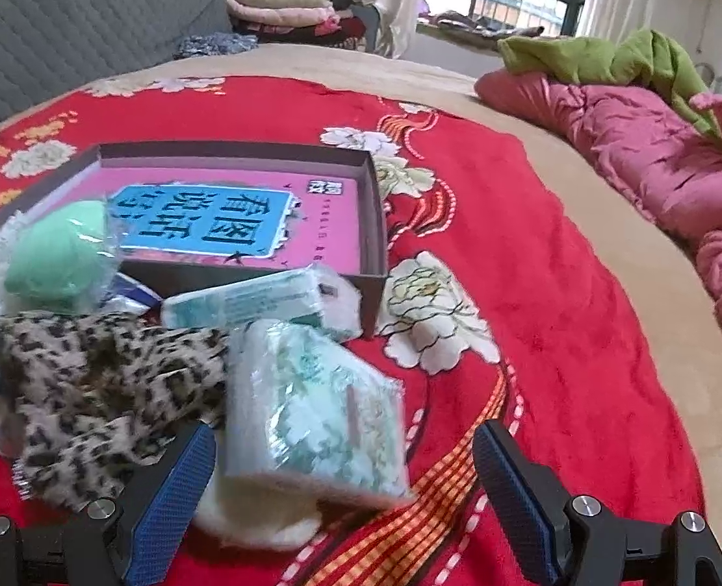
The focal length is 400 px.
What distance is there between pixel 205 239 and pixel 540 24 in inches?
154.21

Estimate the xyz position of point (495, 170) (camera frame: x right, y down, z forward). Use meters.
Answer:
(0.176, -0.161, 0.489)

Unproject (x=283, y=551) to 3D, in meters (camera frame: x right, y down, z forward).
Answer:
(-0.027, 0.091, 0.119)

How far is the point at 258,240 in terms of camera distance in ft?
0.903

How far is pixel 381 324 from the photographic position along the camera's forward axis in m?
0.227

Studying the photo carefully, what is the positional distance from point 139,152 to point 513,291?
1.267 ft

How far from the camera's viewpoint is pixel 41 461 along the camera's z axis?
80 mm

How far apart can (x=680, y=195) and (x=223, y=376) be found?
761 mm

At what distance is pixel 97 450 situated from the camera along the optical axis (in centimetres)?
8.9

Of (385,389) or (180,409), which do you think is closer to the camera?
(180,409)

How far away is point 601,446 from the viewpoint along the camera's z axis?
0.182 metres

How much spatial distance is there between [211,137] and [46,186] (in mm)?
219

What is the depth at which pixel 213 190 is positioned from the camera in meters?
0.334

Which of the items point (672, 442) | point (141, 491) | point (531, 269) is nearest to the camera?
point (141, 491)

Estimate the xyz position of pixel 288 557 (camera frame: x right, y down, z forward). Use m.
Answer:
(-0.025, 0.093, 0.117)

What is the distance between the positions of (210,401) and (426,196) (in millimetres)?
318

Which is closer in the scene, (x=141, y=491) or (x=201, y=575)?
(x=141, y=491)

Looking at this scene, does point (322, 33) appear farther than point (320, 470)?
Yes

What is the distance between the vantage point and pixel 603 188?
0.629 m

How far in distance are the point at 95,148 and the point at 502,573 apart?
48.9cm

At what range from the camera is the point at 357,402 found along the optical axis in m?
0.131

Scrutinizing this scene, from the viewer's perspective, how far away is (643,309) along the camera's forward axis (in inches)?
12.66

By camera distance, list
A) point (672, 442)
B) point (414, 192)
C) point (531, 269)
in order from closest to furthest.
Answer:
point (672, 442), point (531, 269), point (414, 192)
